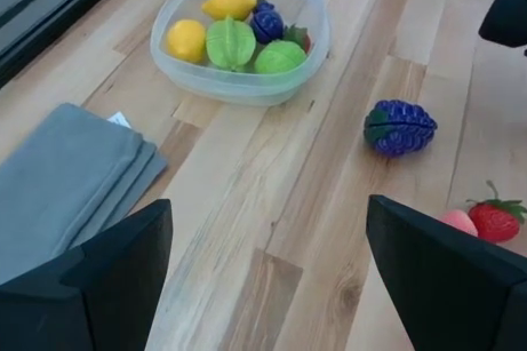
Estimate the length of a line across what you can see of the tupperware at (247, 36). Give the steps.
True size ~ 17.7 cm
Opposite edges: (157, 14), (325, 56)
Size in pixels = sqrt((325 - 157)**2 + (56 - 14)**2) = 173 px
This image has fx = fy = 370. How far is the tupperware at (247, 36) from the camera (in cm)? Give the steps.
Distance = focal length * true size / size in pixels = 370 * 17.7 / 173 = 37.9 cm
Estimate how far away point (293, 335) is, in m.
0.254
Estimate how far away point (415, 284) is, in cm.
8.1
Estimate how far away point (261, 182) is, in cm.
32.3
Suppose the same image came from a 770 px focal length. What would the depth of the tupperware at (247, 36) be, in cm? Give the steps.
Distance = focal length * true size / size in pixels = 770 * 17.7 / 173 = 78.8 cm
